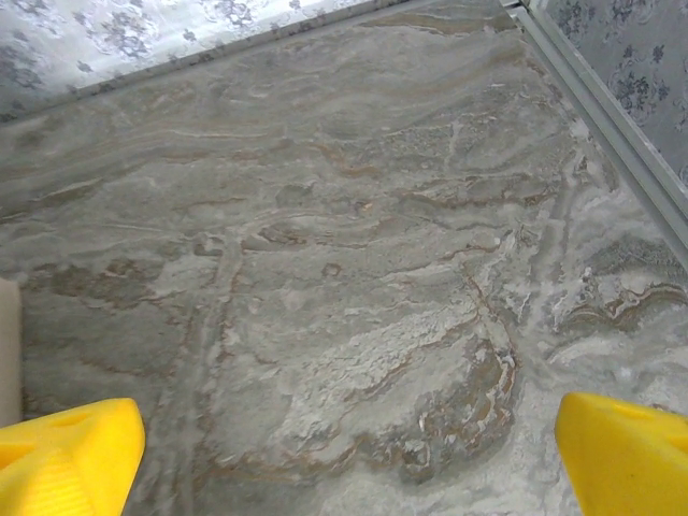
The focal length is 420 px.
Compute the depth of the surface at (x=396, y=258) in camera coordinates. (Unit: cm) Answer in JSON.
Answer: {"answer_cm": 31.2}
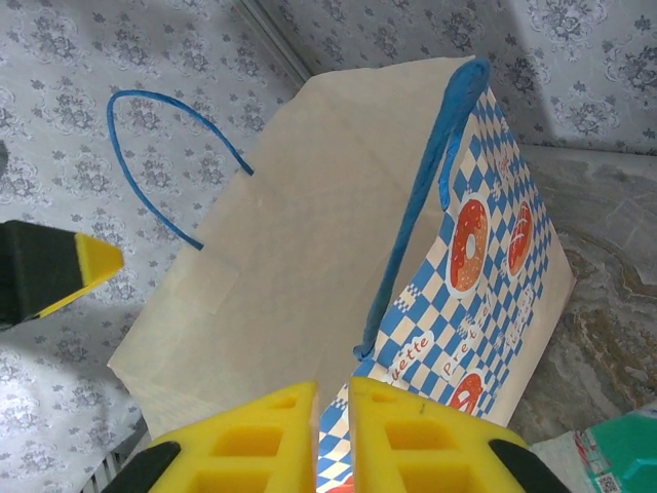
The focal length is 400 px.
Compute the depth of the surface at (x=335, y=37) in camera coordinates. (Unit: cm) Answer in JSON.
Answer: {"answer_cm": 59.0}
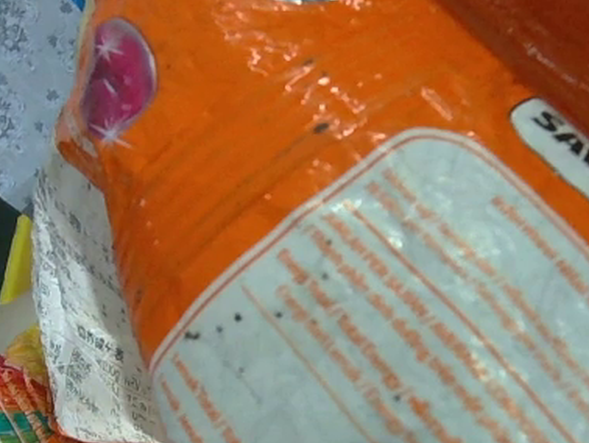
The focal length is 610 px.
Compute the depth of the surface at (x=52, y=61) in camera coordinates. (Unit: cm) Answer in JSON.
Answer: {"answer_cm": 60.6}
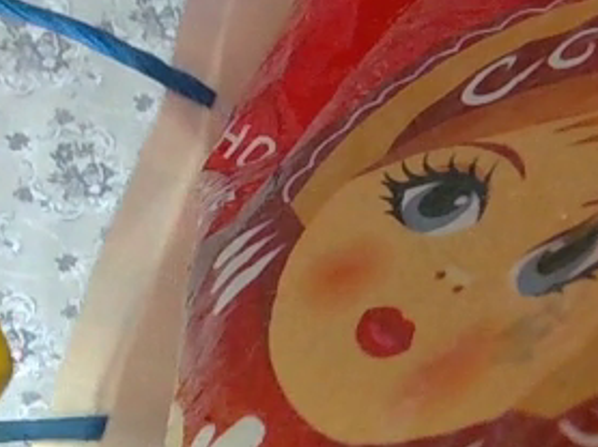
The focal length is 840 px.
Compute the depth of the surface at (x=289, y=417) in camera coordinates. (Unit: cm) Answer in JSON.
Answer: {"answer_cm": 6.7}
